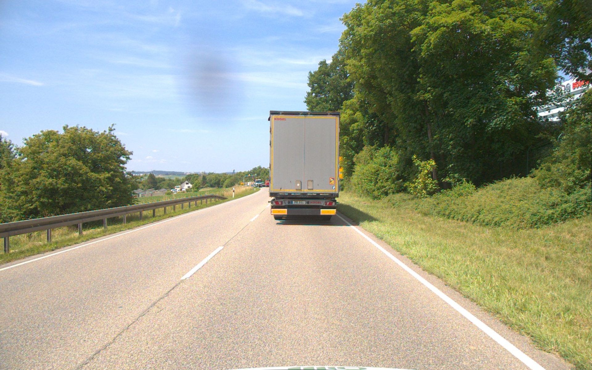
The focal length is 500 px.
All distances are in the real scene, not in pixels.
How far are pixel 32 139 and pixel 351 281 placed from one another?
709 inches

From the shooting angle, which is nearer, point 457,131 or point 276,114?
point 276,114

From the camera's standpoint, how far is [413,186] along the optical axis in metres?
31.6

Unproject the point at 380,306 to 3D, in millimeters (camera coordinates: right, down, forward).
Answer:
(1000, 1481, 6226)

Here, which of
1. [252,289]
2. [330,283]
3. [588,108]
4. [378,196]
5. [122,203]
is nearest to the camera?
[252,289]

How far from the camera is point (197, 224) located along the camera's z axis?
1929 centimetres

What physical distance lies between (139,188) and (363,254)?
16.4 meters

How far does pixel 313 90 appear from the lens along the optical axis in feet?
248

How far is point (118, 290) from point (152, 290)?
0.67 metres

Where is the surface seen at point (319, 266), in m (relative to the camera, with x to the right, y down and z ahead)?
(0.35, 1.49, 9.27)

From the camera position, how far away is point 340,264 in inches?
374

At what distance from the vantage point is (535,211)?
617 inches

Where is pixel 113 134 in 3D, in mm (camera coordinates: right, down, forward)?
(-8510, -2048, 22542)

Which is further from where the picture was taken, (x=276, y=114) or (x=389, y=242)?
(x=276, y=114)

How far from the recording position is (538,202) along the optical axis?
52.7 feet

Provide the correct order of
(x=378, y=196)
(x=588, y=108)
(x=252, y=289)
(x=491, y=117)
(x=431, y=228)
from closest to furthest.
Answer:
(x=252, y=289) → (x=588, y=108) → (x=431, y=228) → (x=491, y=117) → (x=378, y=196)

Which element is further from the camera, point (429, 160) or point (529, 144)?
point (429, 160)

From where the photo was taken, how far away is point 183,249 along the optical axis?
38.4ft

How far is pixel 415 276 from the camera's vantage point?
27.4ft

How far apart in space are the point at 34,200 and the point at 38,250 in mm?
7170

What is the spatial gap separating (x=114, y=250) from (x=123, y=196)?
39.6 feet

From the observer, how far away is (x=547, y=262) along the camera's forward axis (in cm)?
974

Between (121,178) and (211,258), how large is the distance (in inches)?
519
